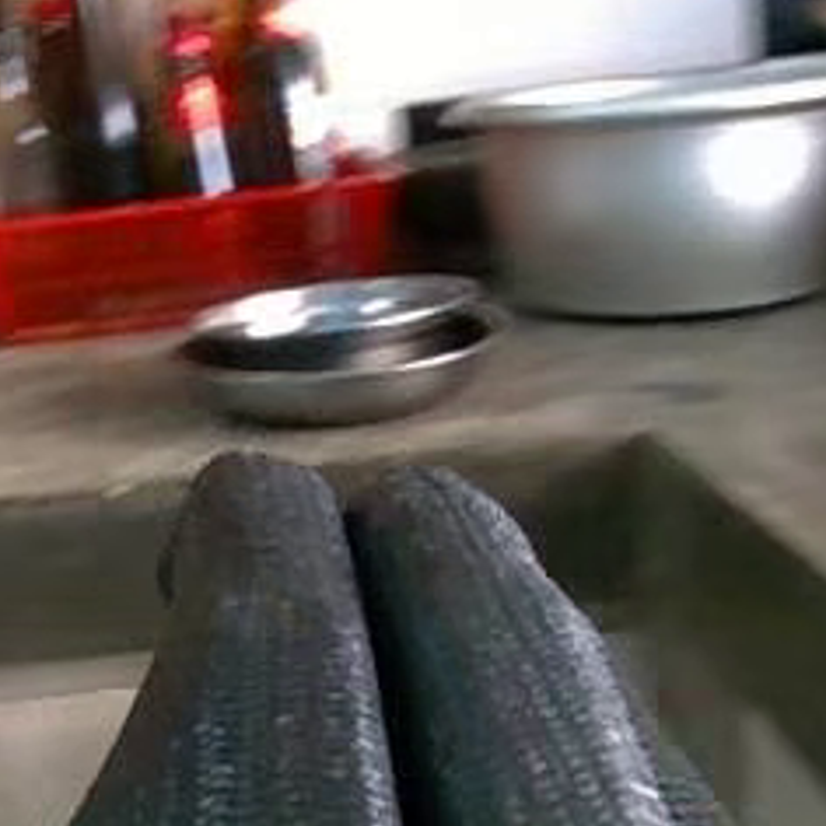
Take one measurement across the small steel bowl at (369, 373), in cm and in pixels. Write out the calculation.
True size ≈ 12.6 cm
Edge pixels: (203, 397), (477, 358)
Size in the image = √((477 - 203)² + (397 - 358)²) = 277 px
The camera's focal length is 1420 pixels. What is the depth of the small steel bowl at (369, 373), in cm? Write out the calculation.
Distance from the camera = focal length · true size / size in the image = 1420 · 12.6 / 277 = 64.6 cm
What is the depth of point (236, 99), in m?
0.935
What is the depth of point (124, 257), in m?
0.911
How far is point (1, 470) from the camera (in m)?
0.641
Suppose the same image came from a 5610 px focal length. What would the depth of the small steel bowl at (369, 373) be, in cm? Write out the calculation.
Distance from the camera = focal length · true size / size in the image = 5610 · 12.6 / 277 = 255.2 cm
